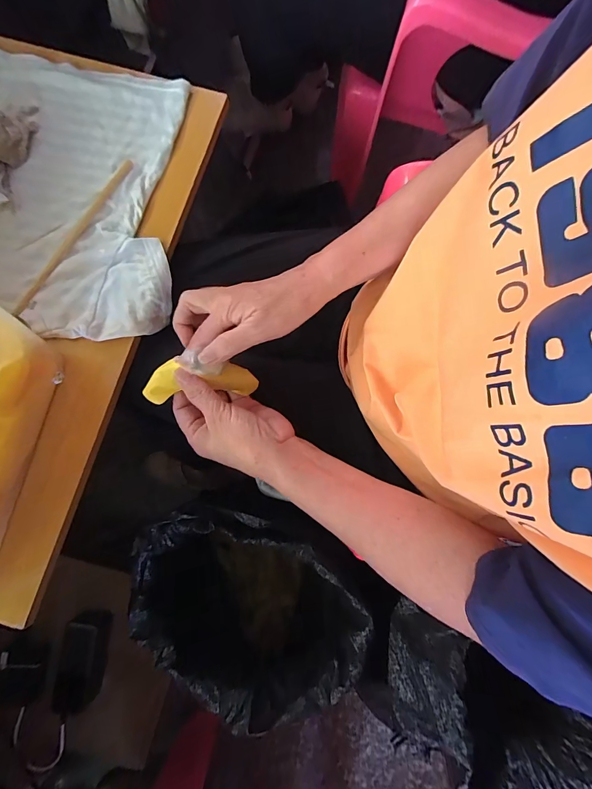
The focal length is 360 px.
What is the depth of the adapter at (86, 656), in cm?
58.3
